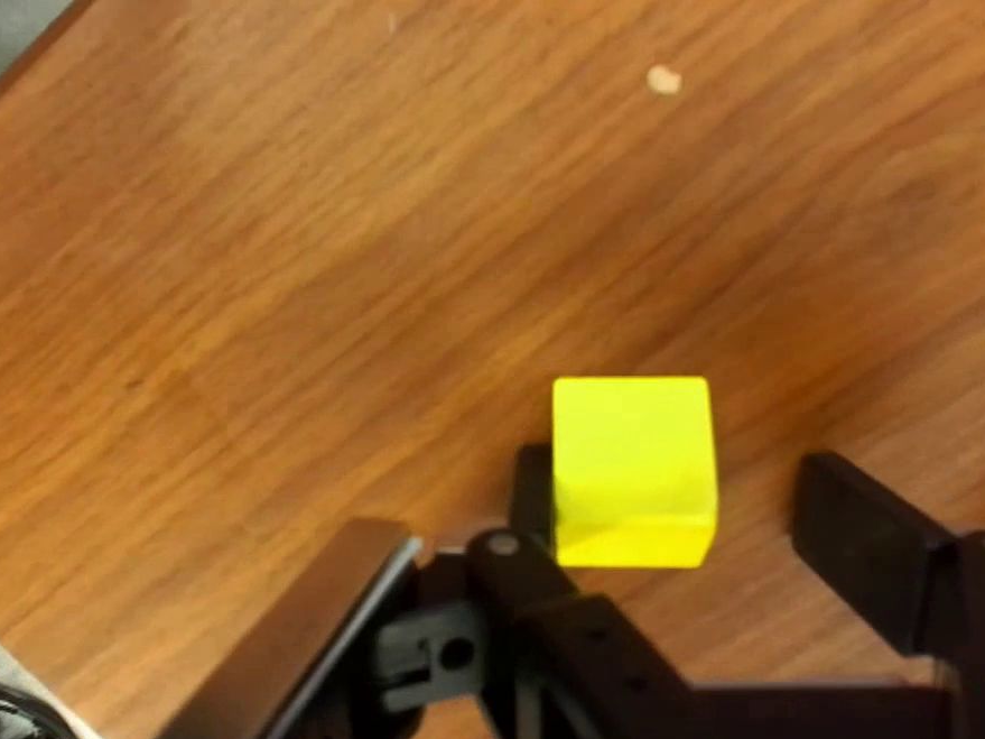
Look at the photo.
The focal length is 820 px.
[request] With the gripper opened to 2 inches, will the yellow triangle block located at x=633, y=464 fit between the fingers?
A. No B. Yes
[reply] B
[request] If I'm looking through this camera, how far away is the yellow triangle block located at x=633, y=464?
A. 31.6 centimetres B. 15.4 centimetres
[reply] B
